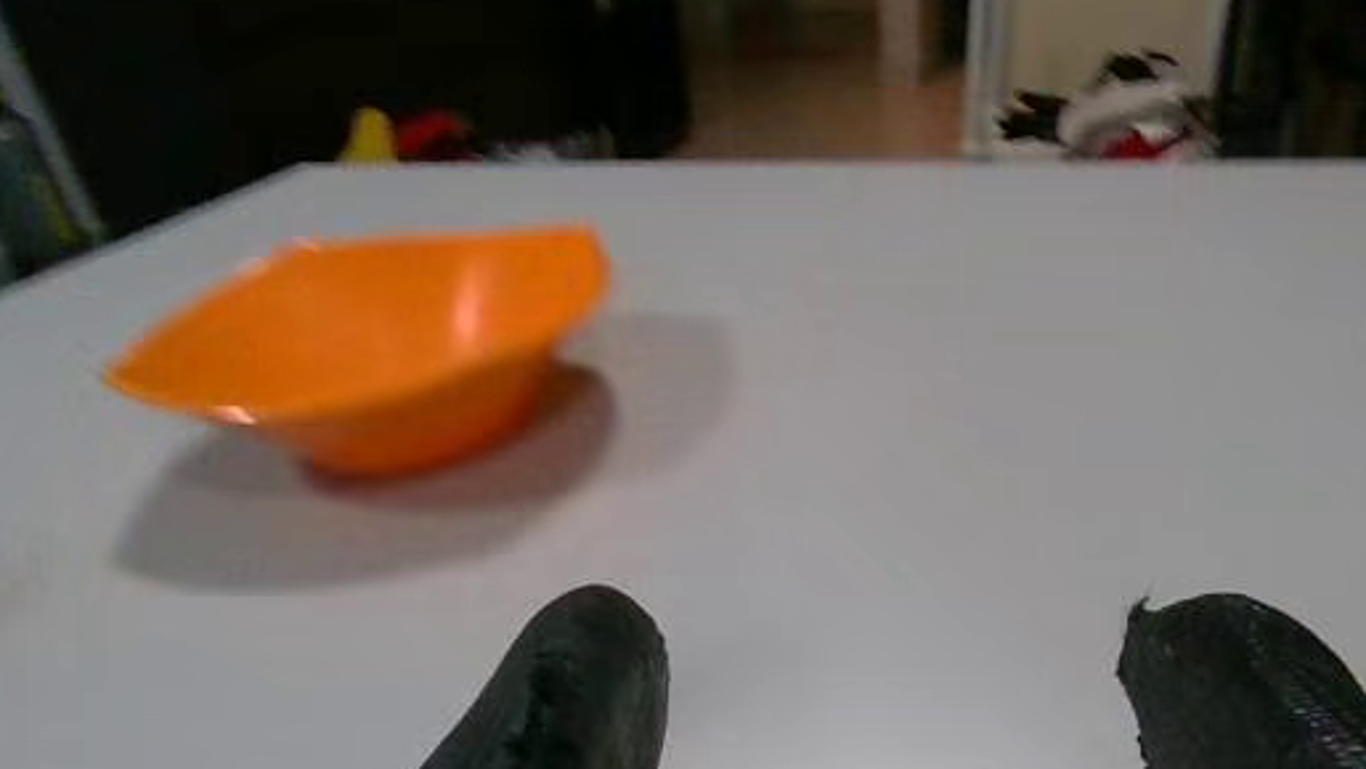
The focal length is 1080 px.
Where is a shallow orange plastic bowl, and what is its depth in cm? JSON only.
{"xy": [388, 356], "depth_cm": 47.5}
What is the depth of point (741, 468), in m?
0.394
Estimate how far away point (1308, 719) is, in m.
0.072
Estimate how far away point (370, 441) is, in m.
0.376
